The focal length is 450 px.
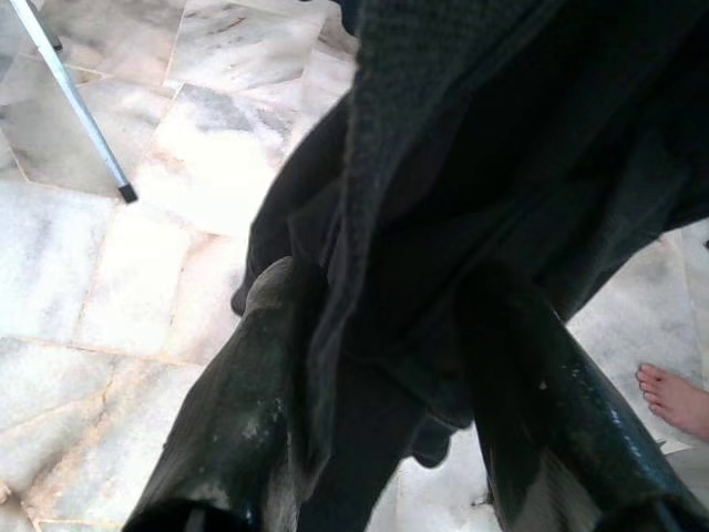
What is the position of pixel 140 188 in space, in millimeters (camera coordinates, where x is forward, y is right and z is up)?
(815, -396, 150)

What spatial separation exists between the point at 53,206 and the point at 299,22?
0.705 m

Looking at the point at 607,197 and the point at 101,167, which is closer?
the point at 607,197

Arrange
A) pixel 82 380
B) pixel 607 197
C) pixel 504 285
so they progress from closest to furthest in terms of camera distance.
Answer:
pixel 504 285
pixel 607 197
pixel 82 380

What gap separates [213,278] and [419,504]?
1.596ft

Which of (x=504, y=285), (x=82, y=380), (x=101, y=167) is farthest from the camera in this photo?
(x=101, y=167)

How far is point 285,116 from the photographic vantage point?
0.946m

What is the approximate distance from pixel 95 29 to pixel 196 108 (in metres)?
0.314

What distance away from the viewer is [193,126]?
0.892 m

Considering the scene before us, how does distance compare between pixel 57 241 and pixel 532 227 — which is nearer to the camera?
pixel 532 227

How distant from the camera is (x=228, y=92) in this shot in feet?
3.111

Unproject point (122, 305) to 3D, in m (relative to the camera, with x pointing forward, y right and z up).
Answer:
(0.721, -0.378, -0.056)

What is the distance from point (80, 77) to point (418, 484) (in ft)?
3.274

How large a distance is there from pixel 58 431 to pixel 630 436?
29.69 inches

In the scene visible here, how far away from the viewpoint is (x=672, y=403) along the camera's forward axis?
31.84 inches

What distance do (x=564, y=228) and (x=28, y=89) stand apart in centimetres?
108.0

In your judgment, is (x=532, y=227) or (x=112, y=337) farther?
(x=112, y=337)

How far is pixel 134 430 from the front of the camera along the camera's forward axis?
643mm

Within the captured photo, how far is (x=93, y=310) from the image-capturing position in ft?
2.325

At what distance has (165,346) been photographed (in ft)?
2.311

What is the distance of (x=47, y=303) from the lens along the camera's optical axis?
702 millimetres

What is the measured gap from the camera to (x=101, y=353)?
2.241 ft

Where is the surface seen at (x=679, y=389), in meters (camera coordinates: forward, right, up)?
(0.814, 0.588, -0.215)
